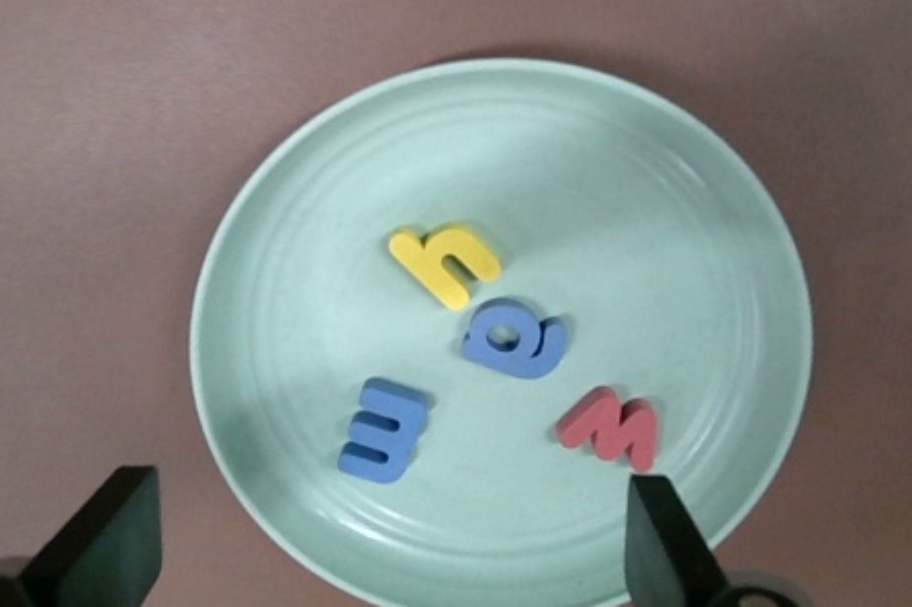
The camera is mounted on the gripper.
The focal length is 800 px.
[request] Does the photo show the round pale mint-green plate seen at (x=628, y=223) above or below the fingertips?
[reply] above
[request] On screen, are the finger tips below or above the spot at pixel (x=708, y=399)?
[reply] below
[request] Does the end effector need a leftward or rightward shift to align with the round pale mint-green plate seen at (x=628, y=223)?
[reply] right
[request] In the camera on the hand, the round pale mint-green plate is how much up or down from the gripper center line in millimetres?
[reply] up by 50 millimetres
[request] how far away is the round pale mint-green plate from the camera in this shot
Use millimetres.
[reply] around 263 millimetres
